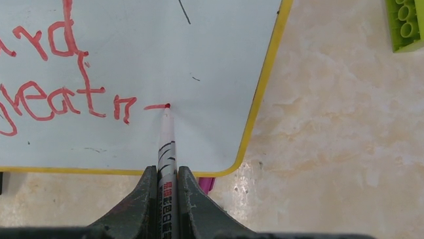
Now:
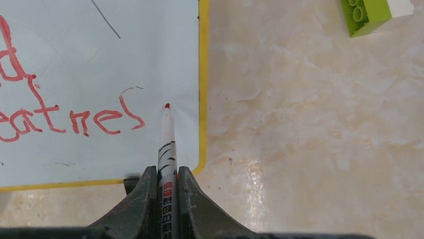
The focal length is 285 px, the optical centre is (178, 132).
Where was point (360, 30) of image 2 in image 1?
[407, 46]
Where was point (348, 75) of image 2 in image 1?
[387, 91]
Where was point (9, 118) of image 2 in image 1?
[48, 96]
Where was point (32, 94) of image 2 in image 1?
[79, 72]
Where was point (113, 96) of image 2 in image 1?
[165, 85]
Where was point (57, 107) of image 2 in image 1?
[102, 89]
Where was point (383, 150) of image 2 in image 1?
[412, 170]
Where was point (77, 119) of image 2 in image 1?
[121, 104]
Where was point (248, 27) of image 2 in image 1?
[292, 30]
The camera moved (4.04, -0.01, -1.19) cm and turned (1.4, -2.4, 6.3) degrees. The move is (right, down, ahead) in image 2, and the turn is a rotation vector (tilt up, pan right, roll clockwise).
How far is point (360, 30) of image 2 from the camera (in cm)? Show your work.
In image 1: (407, 46)
Lens distortion: small
Without the rotation = (407, 46) rotated by (-1.4, 2.4, -6.3) degrees = (414, 25)
Disparity in x = 414 - 360 = 54 px
Pixels from centre = 414 - 178 = 236 px
Depth = (focal length * move right - pixels from centre * move ahead) / disparity = (285 * 4.04 - 236 * (-1.19)) / 54 = (1151.4 - (-280.84)) / 54 = 1432.24 / 54 = 26.5 cm
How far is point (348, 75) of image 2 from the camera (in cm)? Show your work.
In image 1: (387, 91)
Lens distortion: small
Without the rotation = (387, 91) rotated by (-1.4, 2.4, -6.3) degrees = (399, 73)
Disparity in x = 399 - 348 = 51 px
Pixels from centre = 399 - 178 = 221 px
Depth = (focal length * move right - pixels from centre * move ahead) / disparity = (285 * 4.04 - 221 * (-1.19)) / 51 = (1151.4 - (-262.99)) / 51 = 1414.39 / 51 = 27.7 cm
